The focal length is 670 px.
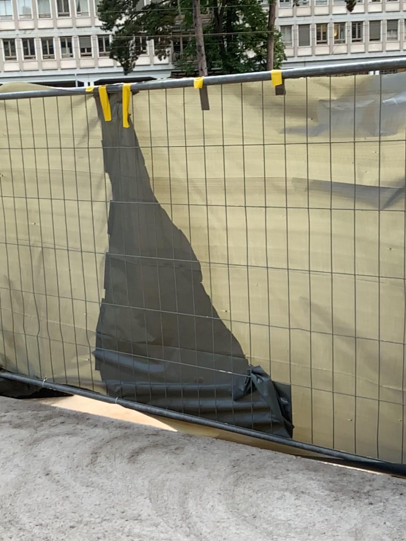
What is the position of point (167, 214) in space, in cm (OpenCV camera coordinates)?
(-19, -30, 360)

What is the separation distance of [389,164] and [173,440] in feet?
5.57

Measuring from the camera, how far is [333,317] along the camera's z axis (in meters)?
3.32

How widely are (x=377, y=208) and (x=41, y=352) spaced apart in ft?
7.91

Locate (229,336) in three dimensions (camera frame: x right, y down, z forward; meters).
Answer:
(0.15, 0.36, 3.63)

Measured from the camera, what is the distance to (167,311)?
3709mm

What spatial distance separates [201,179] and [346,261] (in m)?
0.84

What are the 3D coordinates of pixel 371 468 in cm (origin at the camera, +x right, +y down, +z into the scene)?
(74, 87, 302)

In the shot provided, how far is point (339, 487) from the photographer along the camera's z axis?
2845 mm

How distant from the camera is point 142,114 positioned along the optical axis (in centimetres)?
344

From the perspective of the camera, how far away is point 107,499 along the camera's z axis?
112 inches

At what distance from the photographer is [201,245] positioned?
3.60 m

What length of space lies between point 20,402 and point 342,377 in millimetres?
1941

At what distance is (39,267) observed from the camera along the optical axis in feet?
14.2

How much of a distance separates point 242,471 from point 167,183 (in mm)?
1501

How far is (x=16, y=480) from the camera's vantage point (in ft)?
10.0

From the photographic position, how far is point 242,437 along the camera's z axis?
11.4 feet
